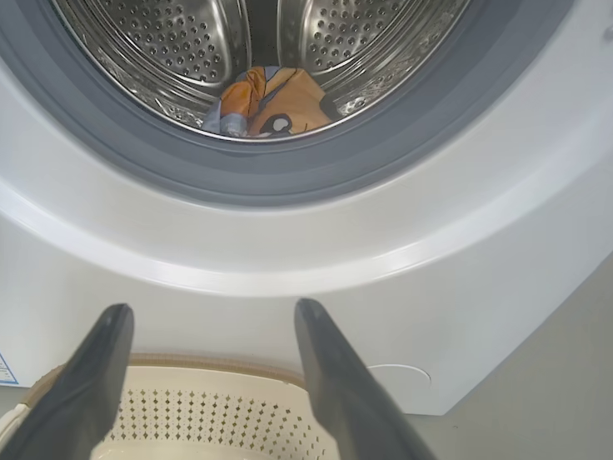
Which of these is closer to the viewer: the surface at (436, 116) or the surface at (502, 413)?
the surface at (436, 116)

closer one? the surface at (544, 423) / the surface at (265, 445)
the surface at (265, 445)

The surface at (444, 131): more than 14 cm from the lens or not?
yes

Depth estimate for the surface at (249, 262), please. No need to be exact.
34 cm

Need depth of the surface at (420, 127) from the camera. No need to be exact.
28 cm

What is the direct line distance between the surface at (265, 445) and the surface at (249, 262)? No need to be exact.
23 cm

